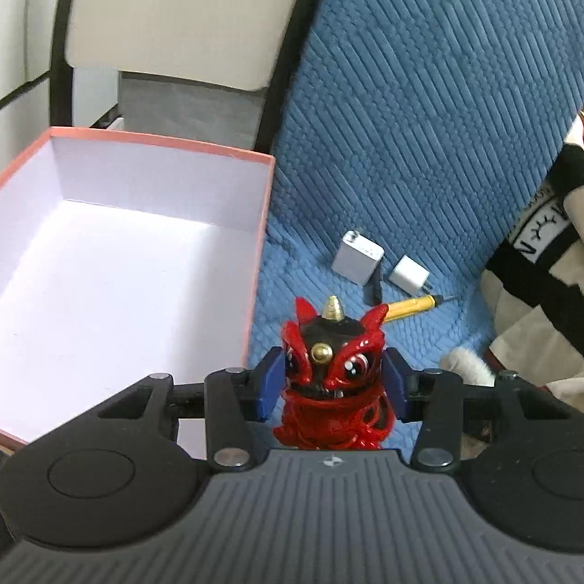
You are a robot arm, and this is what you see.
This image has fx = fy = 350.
Does the smaller white charger seen at <409, 280> lie within pixel columns width / 2 to width?
1: yes
2: no
1
By the rule that equal-sized things look smaller with distance, which of two equal-sized objects at these positions would seem smallest, the shiny red lion figurine seen at <333, 377> or the big white charger seen at <357, 264>?
1: the big white charger
2: the shiny red lion figurine
1
